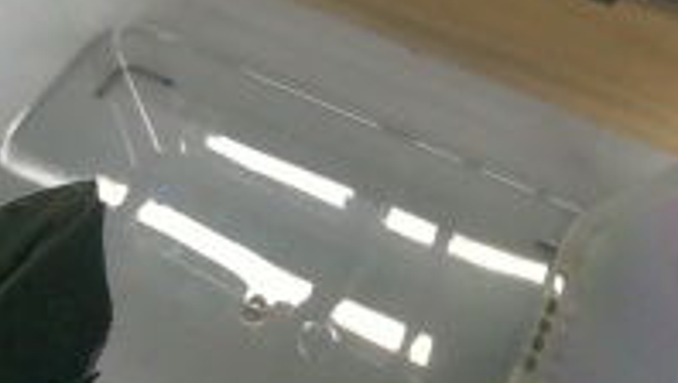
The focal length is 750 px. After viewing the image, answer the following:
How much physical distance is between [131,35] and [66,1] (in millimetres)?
30

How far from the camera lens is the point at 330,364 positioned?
0.227 metres

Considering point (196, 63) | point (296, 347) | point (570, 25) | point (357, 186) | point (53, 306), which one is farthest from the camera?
point (196, 63)

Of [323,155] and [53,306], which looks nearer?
[53,306]

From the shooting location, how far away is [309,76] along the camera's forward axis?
0.280 meters

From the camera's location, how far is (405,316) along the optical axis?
0.769 feet

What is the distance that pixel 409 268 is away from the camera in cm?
24.3

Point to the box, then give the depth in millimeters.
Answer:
[296, 288], 238 millimeters

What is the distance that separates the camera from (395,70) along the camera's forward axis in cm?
28.3

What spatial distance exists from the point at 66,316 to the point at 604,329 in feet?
0.623

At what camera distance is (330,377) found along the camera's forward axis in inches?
8.85

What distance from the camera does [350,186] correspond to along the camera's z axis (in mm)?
257

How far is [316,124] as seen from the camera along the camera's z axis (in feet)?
0.883

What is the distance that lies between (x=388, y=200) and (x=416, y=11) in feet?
0.293

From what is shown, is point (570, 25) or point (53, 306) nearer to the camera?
point (53, 306)

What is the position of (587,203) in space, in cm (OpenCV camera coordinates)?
(8.5, 0.4, 25.6)

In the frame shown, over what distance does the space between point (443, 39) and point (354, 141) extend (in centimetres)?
6.2

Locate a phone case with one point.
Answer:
[618,353]

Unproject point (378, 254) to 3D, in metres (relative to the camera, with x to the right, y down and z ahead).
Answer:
(0.013, 0.021, 0.245)
